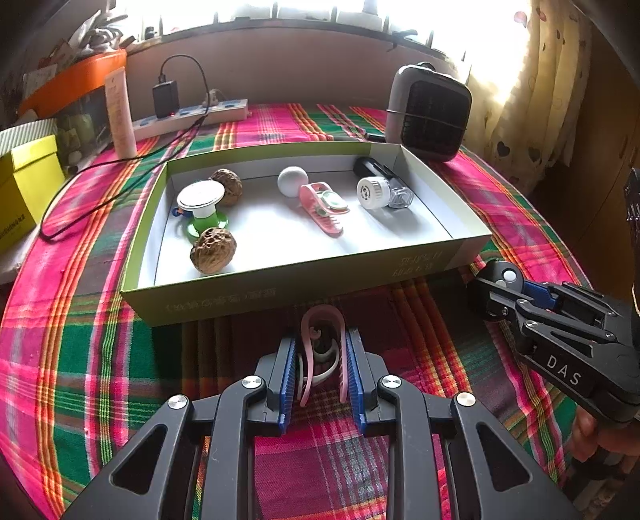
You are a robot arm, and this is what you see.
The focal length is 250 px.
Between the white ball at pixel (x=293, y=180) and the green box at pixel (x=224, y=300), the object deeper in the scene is the white ball.
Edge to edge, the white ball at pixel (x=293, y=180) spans 0.03 m.
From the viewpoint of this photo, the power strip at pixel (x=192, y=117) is 0.32 m away.
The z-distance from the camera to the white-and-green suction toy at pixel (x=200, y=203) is 0.14 m.
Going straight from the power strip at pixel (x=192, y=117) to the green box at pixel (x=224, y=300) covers 0.38 m.
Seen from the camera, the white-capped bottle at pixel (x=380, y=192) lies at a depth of 0.19 m.
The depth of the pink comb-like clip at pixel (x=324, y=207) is 0.17 m.
